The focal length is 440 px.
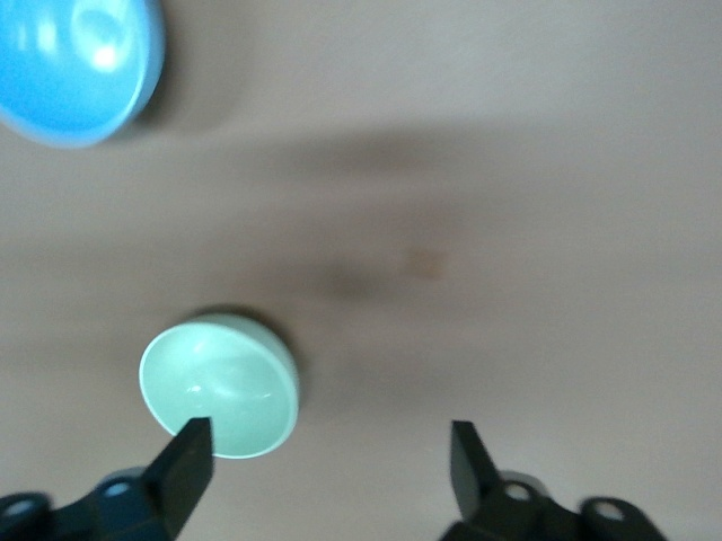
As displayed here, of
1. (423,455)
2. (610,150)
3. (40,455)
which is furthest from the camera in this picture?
(40,455)

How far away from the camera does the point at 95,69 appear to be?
30.6 cm

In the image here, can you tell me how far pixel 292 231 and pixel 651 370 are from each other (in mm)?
312

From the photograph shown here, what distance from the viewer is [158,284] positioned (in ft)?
1.244

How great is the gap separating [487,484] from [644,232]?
0.274m

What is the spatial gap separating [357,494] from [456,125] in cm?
37.1

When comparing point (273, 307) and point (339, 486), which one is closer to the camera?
point (273, 307)

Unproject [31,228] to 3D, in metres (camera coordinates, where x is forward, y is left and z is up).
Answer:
(0.373, 0.287, 0.038)

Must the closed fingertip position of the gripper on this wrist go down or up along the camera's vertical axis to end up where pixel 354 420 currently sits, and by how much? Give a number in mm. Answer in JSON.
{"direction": "down", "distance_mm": 81}

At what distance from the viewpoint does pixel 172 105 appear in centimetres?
31.7

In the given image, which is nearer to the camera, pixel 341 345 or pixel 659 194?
pixel 659 194

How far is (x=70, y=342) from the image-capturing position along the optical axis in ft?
1.368

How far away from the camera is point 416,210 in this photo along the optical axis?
325mm

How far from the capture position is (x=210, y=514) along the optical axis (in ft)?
1.613

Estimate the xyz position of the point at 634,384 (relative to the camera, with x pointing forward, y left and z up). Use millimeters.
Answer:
(360, -225, -94)

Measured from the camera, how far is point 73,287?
392mm

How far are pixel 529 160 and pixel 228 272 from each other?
0.249 m

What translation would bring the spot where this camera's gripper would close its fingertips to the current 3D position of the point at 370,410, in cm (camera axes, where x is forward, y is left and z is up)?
(24.1, -1.7, -6.9)

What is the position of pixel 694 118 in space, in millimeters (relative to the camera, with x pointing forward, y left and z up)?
(279, -213, 99)

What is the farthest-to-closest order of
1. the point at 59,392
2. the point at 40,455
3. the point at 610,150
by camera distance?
1. the point at 40,455
2. the point at 59,392
3. the point at 610,150

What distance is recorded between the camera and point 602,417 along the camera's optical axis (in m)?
0.377

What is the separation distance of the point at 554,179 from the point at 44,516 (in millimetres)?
315

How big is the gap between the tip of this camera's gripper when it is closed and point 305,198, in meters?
0.208

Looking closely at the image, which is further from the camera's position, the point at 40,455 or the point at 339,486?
the point at 40,455

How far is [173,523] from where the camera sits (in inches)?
4.65

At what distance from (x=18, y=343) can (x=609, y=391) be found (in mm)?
551

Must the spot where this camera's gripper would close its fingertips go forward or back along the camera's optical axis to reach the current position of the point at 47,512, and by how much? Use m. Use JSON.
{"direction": "back", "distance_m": 0.063}
